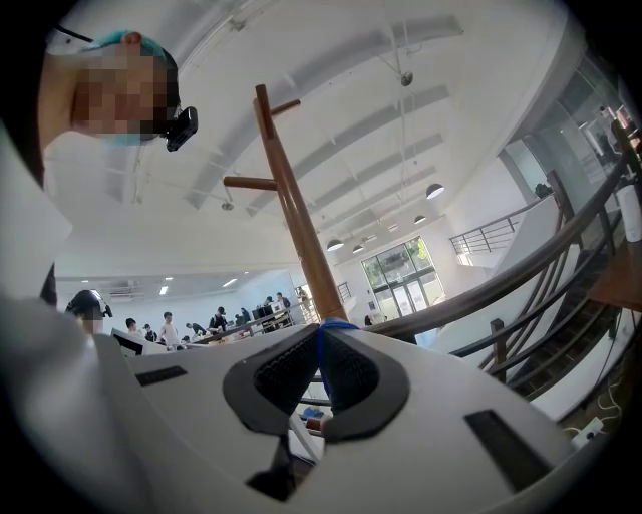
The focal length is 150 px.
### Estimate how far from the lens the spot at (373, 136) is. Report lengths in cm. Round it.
270 cm

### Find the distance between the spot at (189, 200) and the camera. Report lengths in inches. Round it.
94 in

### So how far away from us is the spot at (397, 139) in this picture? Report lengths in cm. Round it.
283 cm

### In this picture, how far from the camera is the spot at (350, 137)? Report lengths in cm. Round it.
266 cm

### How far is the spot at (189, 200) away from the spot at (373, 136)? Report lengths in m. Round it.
4.10 m

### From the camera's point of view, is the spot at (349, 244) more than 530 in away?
No

